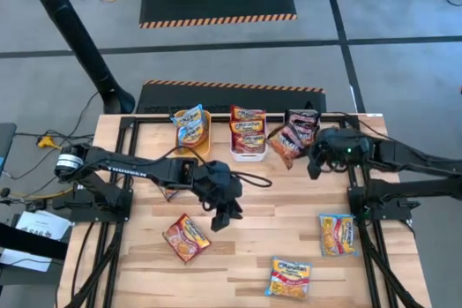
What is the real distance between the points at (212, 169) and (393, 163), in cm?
44.7
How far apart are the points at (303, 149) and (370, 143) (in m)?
0.200
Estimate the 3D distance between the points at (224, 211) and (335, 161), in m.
0.343
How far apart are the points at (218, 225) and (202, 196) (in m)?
0.088
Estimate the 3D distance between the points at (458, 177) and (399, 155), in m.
0.144
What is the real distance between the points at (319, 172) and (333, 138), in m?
0.104
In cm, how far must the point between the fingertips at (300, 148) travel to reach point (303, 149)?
2.5
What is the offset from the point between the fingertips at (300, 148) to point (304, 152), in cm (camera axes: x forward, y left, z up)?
-2.5, -0.8, -1.2
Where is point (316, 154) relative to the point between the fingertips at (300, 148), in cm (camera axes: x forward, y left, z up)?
-7.0, -3.1, -2.1
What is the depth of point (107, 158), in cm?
65.1
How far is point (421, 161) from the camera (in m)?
0.698
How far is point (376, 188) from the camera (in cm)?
89.4
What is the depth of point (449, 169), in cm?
68.4
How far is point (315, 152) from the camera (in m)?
0.827
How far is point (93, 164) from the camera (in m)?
0.636
